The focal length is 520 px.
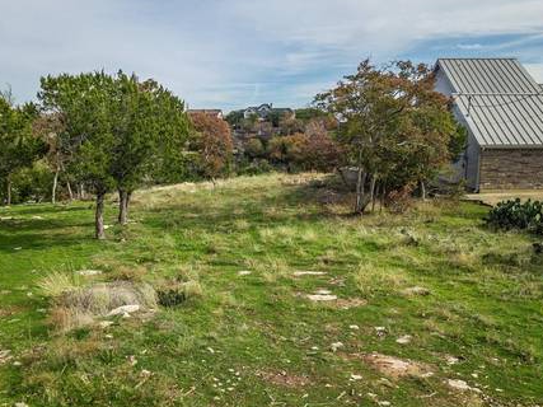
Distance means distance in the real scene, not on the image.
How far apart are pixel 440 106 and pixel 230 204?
11169mm

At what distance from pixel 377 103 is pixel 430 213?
17.6 feet

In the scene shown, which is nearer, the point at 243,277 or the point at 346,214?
the point at 243,277

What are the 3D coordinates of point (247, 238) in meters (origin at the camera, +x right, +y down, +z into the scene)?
(-0.87, 1.25, 18.23)

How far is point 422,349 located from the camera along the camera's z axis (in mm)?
8582

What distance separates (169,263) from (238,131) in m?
65.0

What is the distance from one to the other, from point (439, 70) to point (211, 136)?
64.9 feet

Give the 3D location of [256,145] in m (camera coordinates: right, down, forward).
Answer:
(-1.87, -6.78, 61.42)

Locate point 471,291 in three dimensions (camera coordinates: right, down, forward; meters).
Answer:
(4.50, 2.01, 11.98)

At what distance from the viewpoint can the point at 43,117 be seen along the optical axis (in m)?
18.2

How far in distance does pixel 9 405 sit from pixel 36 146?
14.2 meters

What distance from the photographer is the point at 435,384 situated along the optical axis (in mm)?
7278

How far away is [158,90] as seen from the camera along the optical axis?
784 inches

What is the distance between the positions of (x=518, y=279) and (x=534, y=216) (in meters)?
7.49

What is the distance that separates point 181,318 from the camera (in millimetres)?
9522

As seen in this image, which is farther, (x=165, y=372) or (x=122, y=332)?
(x=122, y=332)

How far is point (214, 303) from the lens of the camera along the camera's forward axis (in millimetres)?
10612

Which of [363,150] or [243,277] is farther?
[363,150]

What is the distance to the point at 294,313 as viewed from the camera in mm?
10174

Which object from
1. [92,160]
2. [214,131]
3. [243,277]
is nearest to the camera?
[243,277]

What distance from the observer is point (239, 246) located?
55.9 ft

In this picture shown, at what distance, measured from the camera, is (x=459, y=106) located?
110 ft

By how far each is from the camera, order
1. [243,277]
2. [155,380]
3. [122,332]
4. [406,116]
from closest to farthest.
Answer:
1. [155,380]
2. [122,332]
3. [243,277]
4. [406,116]
